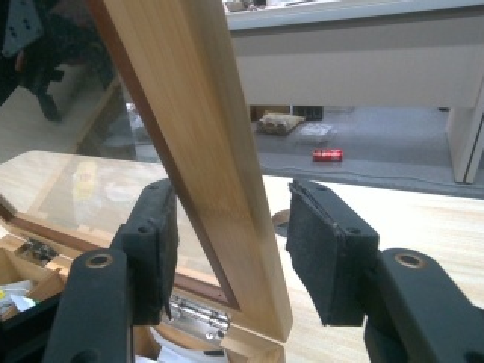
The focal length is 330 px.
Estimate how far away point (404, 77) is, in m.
1.245
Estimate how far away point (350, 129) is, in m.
1.859
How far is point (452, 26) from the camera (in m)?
1.102
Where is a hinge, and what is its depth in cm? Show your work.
Position in the image: (203, 321)
Opposite edges: (190, 335), (202, 306)
Apparent size = sqrt((202 - 190)**2 + (335 - 306)**2) = 31 px
Physical size ~ 1.5 cm
Distance from the camera = focal length * physical size / apparent size = 330 * 1.5 / 31 = 16.0 cm
